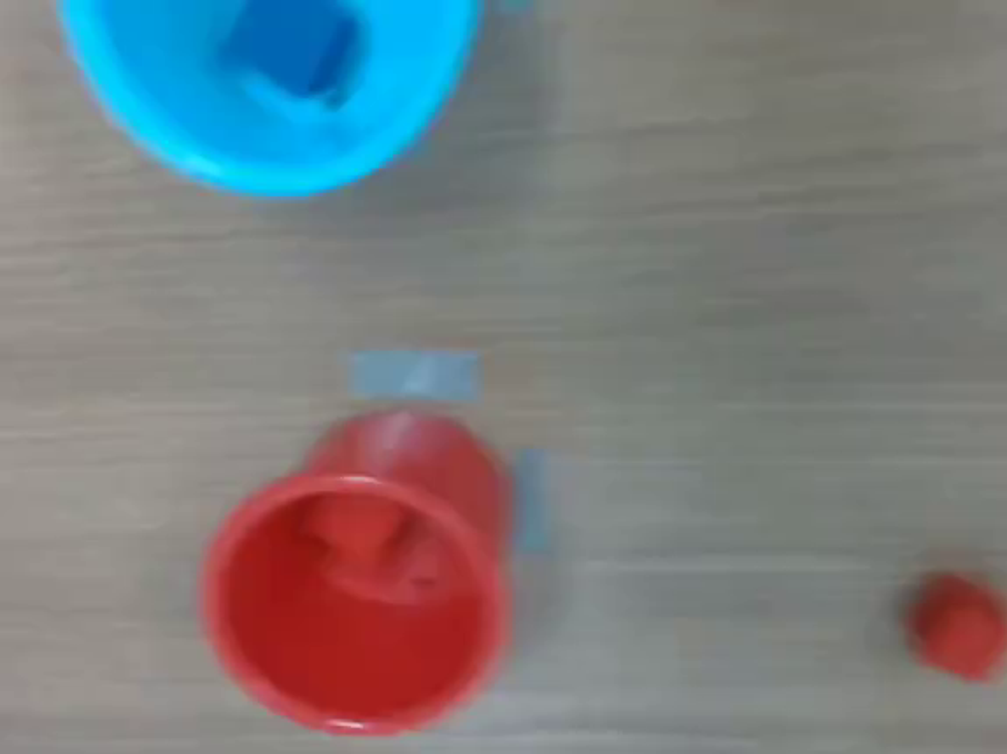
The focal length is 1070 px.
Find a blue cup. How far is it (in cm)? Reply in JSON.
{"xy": [264, 97], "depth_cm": 32.2}
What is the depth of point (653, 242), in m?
0.347
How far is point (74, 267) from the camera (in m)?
0.365
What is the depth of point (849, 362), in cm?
36.0
